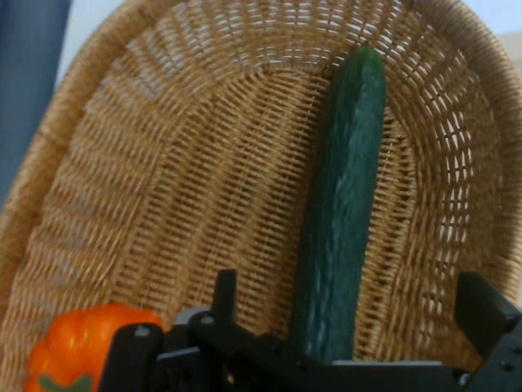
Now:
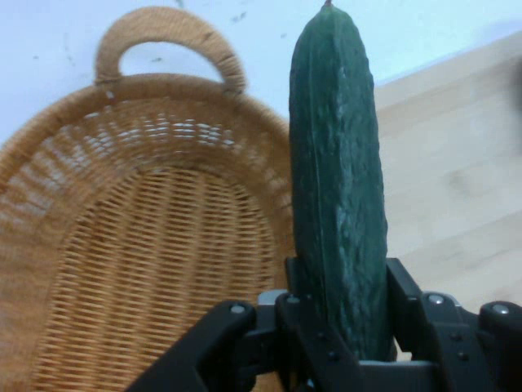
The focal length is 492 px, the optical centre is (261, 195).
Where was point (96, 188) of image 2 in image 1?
[215, 80]
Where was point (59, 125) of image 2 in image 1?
out of view
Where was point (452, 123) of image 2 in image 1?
out of view
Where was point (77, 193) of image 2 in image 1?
[192, 82]
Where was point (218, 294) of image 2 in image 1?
hidden
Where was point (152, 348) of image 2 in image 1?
[252, 271]
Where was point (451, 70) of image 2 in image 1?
out of view
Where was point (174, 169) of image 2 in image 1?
[307, 75]
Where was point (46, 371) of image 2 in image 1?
[127, 274]
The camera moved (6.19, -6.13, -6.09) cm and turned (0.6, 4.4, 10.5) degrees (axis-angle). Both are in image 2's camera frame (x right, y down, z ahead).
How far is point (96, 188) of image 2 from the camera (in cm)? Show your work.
In image 1: (215, 80)
Lens distortion: small
With the camera's turn undone = (215, 80) rotated by (-0.6, -4.4, -10.5) degrees = (157, 98)
Shift in y = 98 − 188 = -90 px
Pixels from centre = 98 − 195 = -97 px
Depth = (focal length × move down − pixels from centre × move ahead) / shift = (492 × (-6.13) − (-97) × (-6.09)) / (-90) = (-3015.96 − 590.73) / (-90) = -3606.69 / (-90) = 40.1 cm
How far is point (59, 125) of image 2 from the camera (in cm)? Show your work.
In image 1: out of view, so can't triangulate
Depth by eye ≈ 36.6 cm
